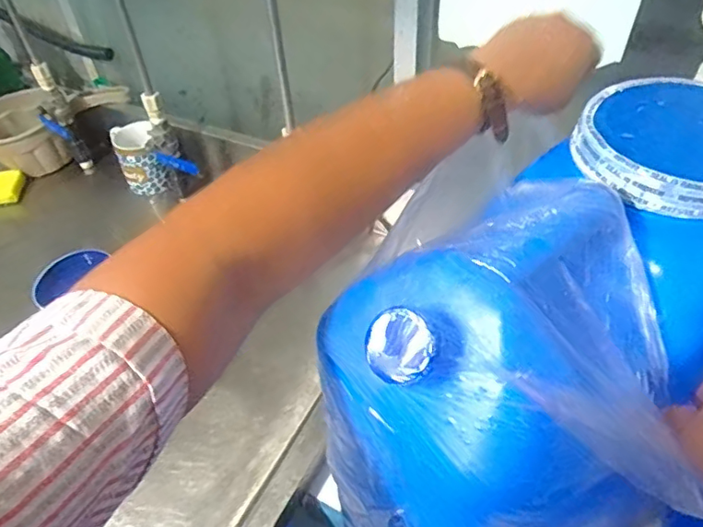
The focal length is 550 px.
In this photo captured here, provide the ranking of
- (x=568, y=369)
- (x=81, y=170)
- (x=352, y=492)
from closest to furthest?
(x=568, y=369) → (x=352, y=492) → (x=81, y=170)

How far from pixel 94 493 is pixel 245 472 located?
0.418 metres

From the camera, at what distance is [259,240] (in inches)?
11.24

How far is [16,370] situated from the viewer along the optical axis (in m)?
0.206

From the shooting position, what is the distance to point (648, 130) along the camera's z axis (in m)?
0.356

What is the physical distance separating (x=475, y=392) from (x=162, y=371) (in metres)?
0.144

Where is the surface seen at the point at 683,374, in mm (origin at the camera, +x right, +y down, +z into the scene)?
(197, 66, 336)

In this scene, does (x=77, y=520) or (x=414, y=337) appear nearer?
(x=77, y=520)

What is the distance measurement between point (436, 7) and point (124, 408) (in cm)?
58.3

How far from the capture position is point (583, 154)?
0.368m

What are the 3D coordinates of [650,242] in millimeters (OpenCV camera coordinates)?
(178, -12, 335)

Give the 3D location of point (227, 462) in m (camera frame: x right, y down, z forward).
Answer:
(-0.142, 0.227, 0.617)

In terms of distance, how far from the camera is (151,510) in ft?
1.909

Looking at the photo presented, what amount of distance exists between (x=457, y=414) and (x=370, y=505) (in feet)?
0.421

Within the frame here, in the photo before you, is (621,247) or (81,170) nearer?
(621,247)

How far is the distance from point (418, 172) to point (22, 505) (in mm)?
257

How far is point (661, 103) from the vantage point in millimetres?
373

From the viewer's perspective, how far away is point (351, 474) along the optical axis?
0.366m

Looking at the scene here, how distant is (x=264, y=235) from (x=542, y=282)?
14.4 centimetres

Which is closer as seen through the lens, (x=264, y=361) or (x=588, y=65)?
(x=588, y=65)

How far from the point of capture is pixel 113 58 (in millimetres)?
1037

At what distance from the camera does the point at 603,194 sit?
12.67 inches

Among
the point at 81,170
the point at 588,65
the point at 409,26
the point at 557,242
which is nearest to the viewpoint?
the point at 557,242
